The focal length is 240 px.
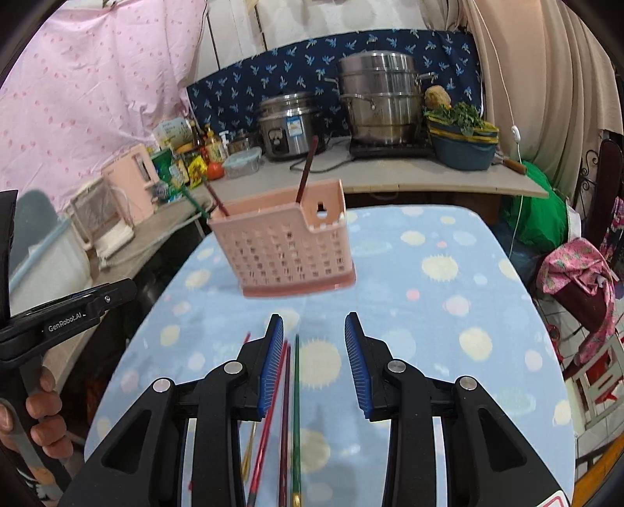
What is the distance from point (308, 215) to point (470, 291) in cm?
26.8

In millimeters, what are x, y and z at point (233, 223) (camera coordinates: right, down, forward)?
(-104, -50, 298)

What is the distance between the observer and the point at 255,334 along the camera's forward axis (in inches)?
12.79

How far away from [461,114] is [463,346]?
23.06 inches

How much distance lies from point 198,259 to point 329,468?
1.629ft

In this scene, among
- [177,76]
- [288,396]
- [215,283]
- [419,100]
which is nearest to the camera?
[288,396]

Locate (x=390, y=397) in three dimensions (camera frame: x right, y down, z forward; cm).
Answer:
(2.4, 4.2, 6.4)

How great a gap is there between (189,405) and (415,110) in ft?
2.799

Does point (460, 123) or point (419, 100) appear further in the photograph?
point (419, 100)

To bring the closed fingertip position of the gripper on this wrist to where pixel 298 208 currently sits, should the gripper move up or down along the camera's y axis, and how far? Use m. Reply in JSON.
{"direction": "up", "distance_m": 0.100}

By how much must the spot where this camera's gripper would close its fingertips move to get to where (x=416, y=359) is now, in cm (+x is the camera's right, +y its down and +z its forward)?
(11.7, 7.5, 11.4)

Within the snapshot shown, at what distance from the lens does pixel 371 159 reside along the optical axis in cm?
73.2

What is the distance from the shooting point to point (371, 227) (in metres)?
0.475

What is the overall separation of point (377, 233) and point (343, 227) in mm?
171

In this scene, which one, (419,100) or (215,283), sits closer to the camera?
(215,283)

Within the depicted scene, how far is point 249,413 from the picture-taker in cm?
6.3

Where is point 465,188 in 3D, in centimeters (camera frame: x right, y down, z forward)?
(38.8, -18.7, 51.0)

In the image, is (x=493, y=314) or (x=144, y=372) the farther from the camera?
(x=144, y=372)

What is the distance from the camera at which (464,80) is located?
0.632 metres

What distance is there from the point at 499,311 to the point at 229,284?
17.61 inches

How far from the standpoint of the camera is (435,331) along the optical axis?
0.869 ft

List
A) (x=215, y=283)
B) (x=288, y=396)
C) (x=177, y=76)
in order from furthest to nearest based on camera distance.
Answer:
(x=177, y=76)
(x=215, y=283)
(x=288, y=396)

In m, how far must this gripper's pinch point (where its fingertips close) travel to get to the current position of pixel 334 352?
0.168

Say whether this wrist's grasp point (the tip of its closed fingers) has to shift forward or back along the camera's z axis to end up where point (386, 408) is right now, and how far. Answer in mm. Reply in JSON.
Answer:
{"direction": "back", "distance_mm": 68}

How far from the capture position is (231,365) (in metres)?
0.075

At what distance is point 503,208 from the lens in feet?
2.132

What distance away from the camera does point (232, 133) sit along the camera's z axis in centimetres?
112.4
